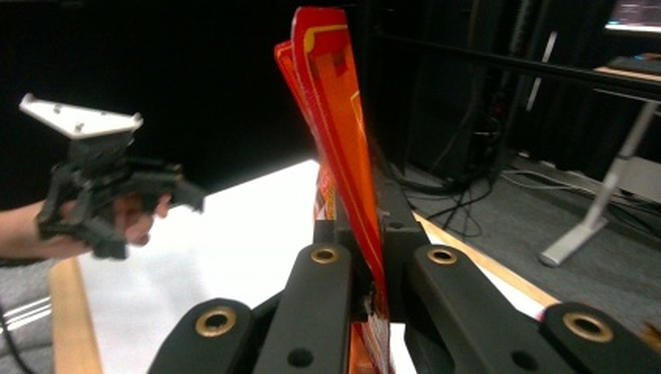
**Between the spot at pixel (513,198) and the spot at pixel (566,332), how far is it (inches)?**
78.0 in

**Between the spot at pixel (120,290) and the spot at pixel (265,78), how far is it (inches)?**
40.5 in

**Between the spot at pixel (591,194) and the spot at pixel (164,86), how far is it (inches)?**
82.4 in

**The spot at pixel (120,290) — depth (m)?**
0.489 m

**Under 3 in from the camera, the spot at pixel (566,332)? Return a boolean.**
true

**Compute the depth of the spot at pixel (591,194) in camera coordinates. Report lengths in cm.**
179.8 cm

